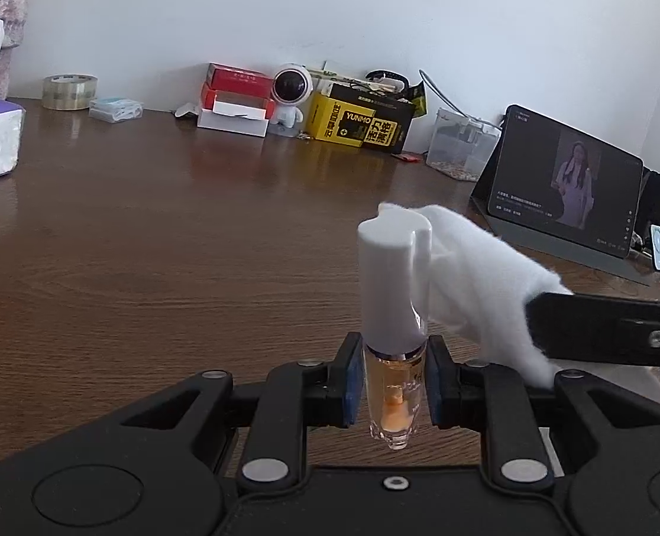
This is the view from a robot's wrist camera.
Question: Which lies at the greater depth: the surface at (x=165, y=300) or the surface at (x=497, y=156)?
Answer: the surface at (x=497, y=156)

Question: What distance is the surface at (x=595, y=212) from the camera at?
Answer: 0.637m

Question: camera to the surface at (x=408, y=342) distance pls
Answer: 0.119m

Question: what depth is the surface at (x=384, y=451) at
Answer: 0.200m

